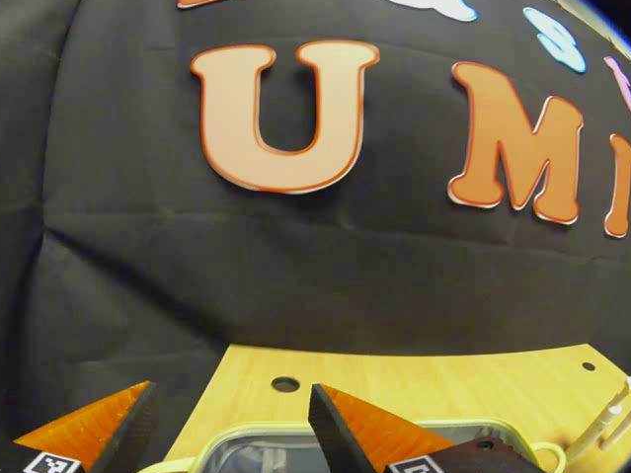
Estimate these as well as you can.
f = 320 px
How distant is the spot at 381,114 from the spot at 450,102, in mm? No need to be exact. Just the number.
142

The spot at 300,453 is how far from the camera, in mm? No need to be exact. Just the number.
326

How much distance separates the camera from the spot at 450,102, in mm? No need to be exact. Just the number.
488

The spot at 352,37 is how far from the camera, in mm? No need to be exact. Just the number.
454

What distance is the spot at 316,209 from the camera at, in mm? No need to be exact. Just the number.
555

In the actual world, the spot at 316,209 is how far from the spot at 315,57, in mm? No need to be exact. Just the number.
305

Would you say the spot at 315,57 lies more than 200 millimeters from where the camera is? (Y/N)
Y

